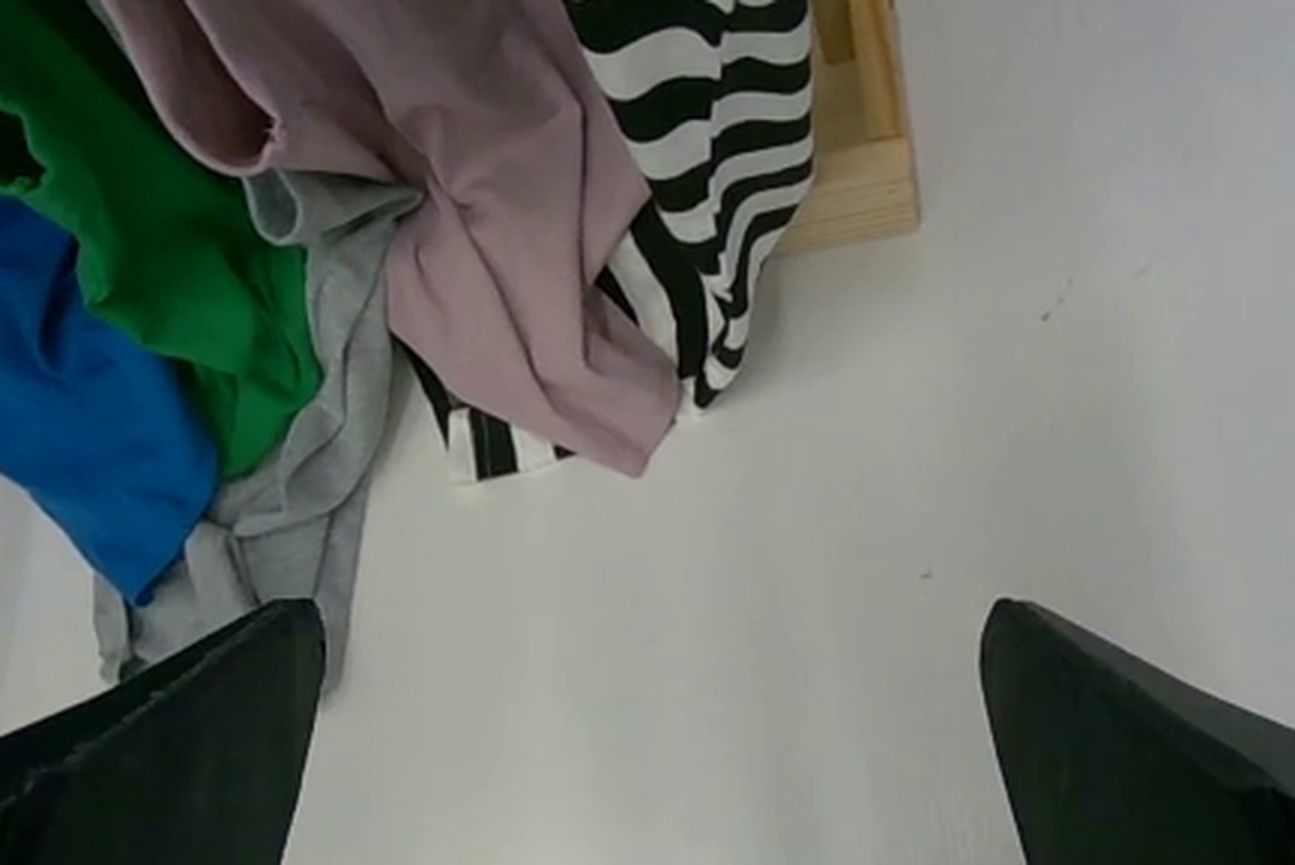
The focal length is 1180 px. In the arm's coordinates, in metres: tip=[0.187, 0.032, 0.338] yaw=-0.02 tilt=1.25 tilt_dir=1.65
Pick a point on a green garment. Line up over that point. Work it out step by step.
Green garment: pixel (34, 106)
Spot straight below the gripper: (904, 829)
Gap right in the picture ≈ -0.236 m
Gap up in the picture ≈ 0.212 m
Picture right, in the arm's axes = (cos(yaw), sin(yaw)) = (cos(-0.02), sin(-0.02)) = (1.000, -0.020)
Picture up, in the arm's axes = (-sin(yaw), cos(yaw)) = (0.020, 1.000)
Move = gap right × picture right + gap up × picture up = -0.236 × (1.000, -0.020) + 0.212 × (0.020, 1.000) = (-0.232, 0.217) m
New position = tip + move = (0.187, 0.032) + (-0.232, 0.217) = (-0.045, 0.249) m
Length of the move = √((-0.232)² + 0.217²) = 0.318 m
Lined up to begin with (within 0.02 m)? 0.318 ≥ 0.02, so no
